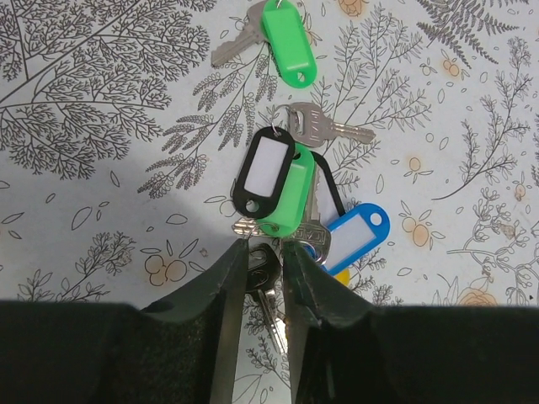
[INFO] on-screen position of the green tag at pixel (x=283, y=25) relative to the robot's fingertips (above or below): above
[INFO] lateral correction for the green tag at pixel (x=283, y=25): right
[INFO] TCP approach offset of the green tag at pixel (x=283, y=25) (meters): 0.104
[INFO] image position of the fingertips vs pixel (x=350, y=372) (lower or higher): higher
